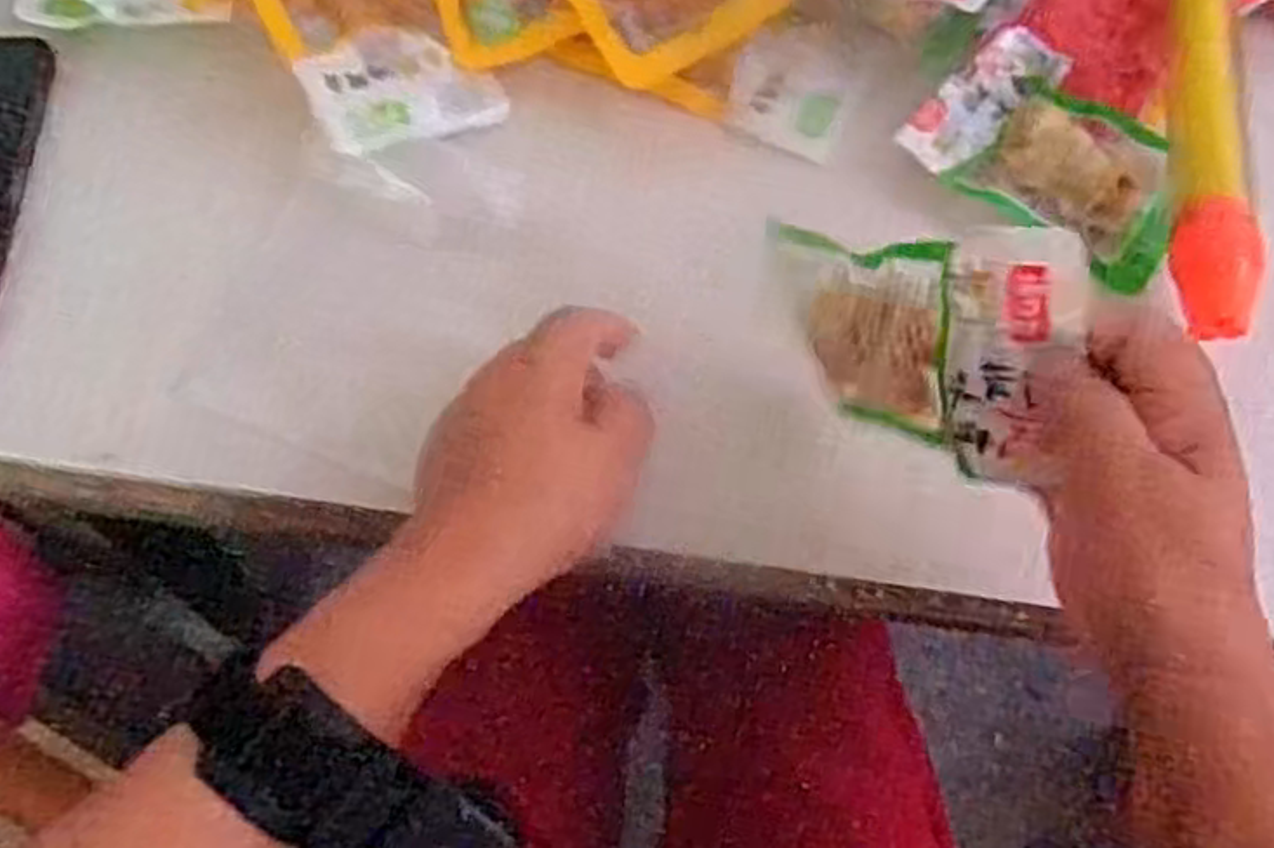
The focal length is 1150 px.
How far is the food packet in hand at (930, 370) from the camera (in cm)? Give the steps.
Edges: (782, 279), (1092, 279)
True size ≈ 9.7 cm
Size in the image = 1092 - 782 = 310 px
Distance = focal length · true size / size in the image = 1150 · 9.7 / 310 = 36.0 cm
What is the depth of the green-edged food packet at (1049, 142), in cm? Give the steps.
Edges: (943, 81), (1167, 256)
True size ≈ 12.0 cm
Size in the image = √((1167 - 943)² + (256 - 81)²) = 284 px
Distance = focal length · true size / size in the image = 1150 · 12.0 / 284 = 48.6 cm
